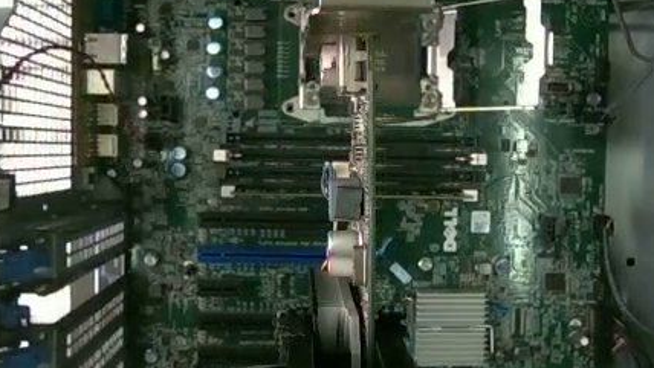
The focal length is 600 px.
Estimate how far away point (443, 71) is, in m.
0.349
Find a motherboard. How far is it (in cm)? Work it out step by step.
Pixel: (486, 200)
Opposite edges: (93, 143), (603, 155)
Span in the image = sqrt((603 - 93)**2 + (155 - 143)**2) = 510 px
Actual span ~ 30.2 cm
Distance = focal length * actual span / span in the image = 600 * 30.2 / 510 = 35.5 cm
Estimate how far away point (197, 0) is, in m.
0.360
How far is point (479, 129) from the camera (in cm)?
36.0
